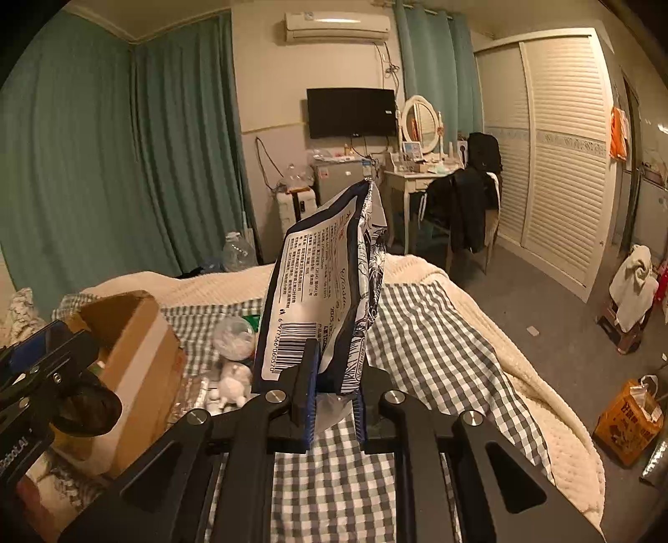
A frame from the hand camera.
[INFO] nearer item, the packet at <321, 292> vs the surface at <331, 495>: packet at <321, 292>
